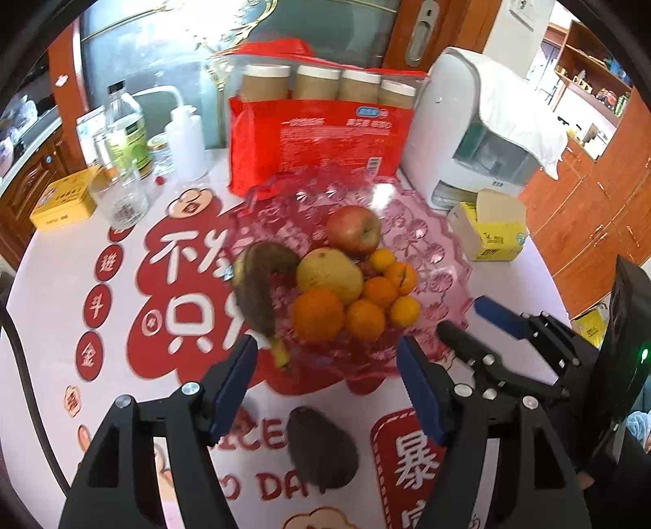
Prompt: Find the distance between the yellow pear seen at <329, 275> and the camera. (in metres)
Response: Its depth is about 0.221 m.

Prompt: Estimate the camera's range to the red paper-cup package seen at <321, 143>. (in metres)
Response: 0.302 m.

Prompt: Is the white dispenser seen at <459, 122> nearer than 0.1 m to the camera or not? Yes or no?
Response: No.

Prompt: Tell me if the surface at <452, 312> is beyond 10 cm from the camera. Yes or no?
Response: Yes.

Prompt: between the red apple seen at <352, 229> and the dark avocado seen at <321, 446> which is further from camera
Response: I think the red apple.

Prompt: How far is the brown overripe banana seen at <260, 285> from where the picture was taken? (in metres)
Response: Approximately 0.178 m.

